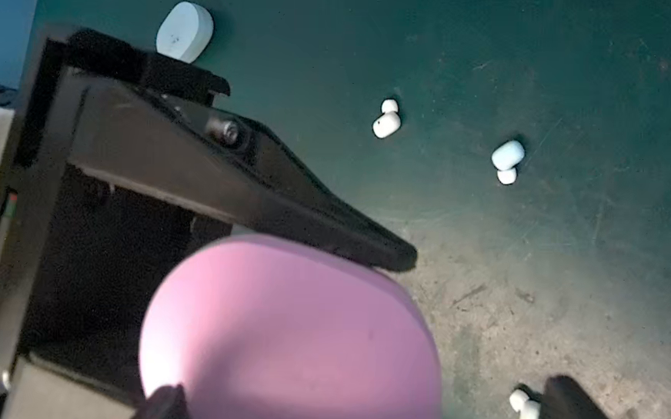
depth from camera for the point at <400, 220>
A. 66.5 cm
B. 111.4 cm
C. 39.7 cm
C
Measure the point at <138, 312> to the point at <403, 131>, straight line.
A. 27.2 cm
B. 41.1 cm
A
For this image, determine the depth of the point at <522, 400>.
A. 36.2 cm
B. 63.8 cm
A
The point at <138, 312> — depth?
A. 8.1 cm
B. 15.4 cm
B
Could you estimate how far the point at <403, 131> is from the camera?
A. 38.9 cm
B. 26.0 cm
A
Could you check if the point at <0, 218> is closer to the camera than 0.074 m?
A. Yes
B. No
B
